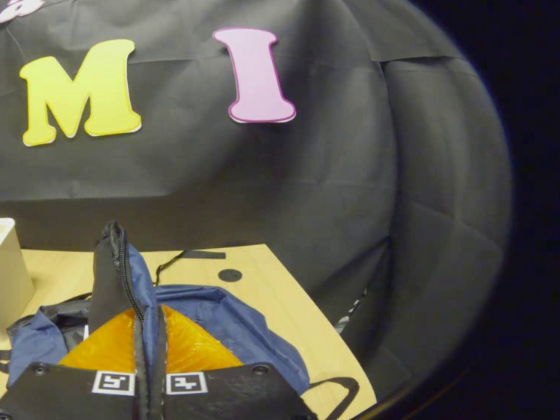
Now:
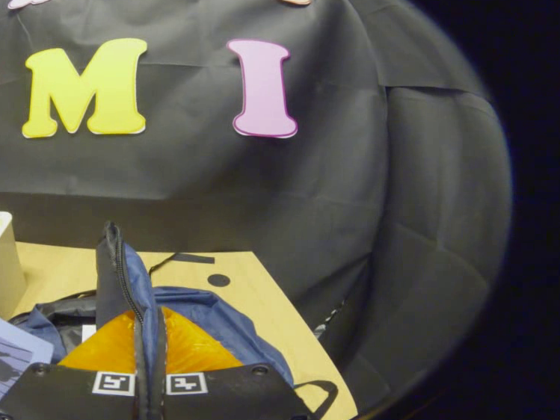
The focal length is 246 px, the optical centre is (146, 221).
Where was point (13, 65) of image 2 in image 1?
[8, 77]
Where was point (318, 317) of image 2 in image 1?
[340, 309]
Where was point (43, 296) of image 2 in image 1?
[50, 299]
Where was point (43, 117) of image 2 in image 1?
[42, 124]
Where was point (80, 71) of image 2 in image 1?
[72, 76]
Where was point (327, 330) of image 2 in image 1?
[351, 322]
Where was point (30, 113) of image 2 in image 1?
[29, 122]
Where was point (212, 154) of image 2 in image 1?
[211, 145]
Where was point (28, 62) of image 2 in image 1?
[21, 72]
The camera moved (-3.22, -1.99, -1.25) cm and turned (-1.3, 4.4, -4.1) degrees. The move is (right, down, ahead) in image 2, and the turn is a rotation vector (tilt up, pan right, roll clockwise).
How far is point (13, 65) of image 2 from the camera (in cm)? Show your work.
In image 1: (8, 77)
Lens distortion: too large to triangulate
Depth ≈ 54.2 cm
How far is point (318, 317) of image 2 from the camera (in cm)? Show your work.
In image 1: (340, 309)
Lens distortion: too large to triangulate
Depth ≈ 67.8 cm
